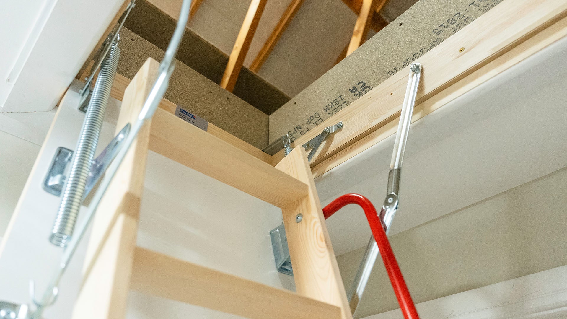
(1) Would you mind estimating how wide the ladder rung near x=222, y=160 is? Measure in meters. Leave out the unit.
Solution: 0.068
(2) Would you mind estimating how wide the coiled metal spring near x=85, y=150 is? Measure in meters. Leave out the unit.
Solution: 0.029
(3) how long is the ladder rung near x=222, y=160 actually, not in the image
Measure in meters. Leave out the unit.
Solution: 0.304
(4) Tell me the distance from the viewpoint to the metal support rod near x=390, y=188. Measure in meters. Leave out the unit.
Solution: 0.874
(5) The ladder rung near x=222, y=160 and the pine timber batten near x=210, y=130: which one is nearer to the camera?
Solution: ladder rung
